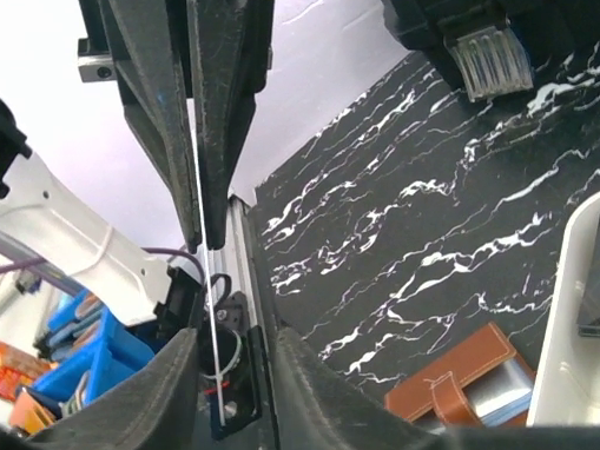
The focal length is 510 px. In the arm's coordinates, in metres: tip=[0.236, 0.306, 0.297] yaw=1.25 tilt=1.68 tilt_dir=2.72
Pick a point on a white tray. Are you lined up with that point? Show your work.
White tray: pixel (584, 370)
Spot straight below the gripper: below the image
Gap right in the image ≈ 0.066 m
Gap up in the image ≈ 0.093 m
Image right, in the arm's axes = (cos(yaw), sin(yaw)) = (cos(1.25), sin(1.25)) = (0.315, 0.949)
Image up, in the arm's axes = (-sin(yaw), cos(yaw)) = (-0.949, 0.315)
Move = gap right × image right + gap up × image up = 0.066 × (0.315, 0.949) + 0.093 × (-0.949, 0.315) = (-0.067, 0.092) m
New position = tip + move = (0.236, 0.306) + (-0.067, 0.092) = (0.169, 0.398) m
Length of the move = √((-0.067)² + 0.092²) = 0.114 m
Lined up (within 0.02 m)? 0.114 ≥ 0.02, so no
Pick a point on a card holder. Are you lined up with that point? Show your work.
Card holder: pixel (482, 370)
Spot straight below the gripper: below the image
Gap right in the image ≈ 0.013 m
Gap up in the image ≈ 0.112 m
Image right, in the arm's axes = (cos(yaw), sin(yaw)) = (cos(1.25), sin(1.25)) = (0.315, 0.949)
Image up, in the arm's axes = (-sin(yaw), cos(yaw)) = (-0.949, 0.315)
Move = gap right × image right + gap up × image up = 0.013 × (0.315, 0.949) + 0.112 × (-0.949, 0.315) = (-0.102, 0.048) m
New position = tip + move = (0.236, 0.306) + (-0.102, 0.048) = (0.134, 0.354) m
Length of the move = √((-0.102)² + 0.048²) = 0.113 m
Lined up (within 0.02 m)? 0.113 ≥ 0.02, so no
